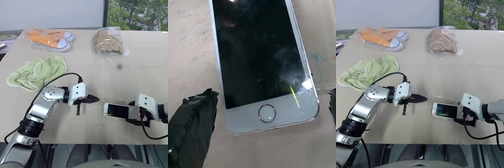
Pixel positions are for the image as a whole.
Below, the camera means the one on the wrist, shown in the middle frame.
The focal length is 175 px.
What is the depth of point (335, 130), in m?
0.103
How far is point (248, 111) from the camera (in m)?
0.098
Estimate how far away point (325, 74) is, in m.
0.110
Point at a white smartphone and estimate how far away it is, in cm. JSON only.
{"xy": [258, 50], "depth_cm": 10.4}
